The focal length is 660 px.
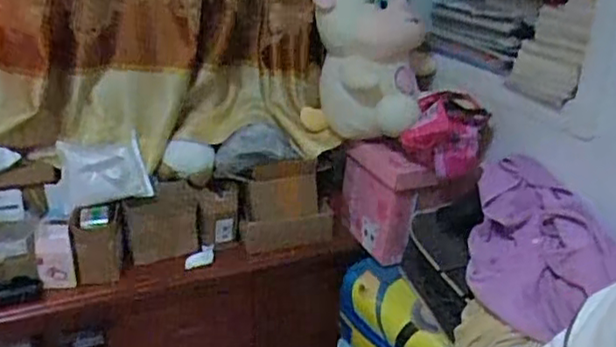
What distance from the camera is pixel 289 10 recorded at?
1460 mm

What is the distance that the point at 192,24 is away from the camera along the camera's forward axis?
1.529 meters

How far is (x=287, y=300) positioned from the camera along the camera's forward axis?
160.6 centimetres

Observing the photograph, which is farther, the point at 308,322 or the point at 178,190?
the point at 308,322

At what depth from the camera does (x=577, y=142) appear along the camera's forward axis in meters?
1.184

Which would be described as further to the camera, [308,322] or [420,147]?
[308,322]

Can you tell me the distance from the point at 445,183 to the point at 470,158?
0.074 meters

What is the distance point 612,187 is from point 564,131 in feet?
0.484

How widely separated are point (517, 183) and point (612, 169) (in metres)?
0.190

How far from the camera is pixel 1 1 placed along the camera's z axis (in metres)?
1.320

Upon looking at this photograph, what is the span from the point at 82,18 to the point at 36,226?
0.541m

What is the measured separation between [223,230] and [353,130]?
1.228ft

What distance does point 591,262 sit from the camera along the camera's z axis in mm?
1100

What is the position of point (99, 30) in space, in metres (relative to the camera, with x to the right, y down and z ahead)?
(-0.524, -0.359, 1.652)

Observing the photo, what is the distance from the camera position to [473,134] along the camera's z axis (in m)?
1.388

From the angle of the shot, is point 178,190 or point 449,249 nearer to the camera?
point 449,249

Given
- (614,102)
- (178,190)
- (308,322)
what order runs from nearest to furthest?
1. (614,102)
2. (178,190)
3. (308,322)

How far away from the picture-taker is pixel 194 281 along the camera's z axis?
152.1 centimetres

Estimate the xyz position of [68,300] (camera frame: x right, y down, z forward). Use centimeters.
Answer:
(-52.0, 27.6, 143.0)

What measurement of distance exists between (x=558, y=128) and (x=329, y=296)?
0.699 metres

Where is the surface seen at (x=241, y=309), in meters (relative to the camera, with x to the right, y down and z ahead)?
(-0.161, 0.328, 1.586)

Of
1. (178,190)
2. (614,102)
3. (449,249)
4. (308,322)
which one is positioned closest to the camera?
(614,102)

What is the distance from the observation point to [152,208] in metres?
1.492
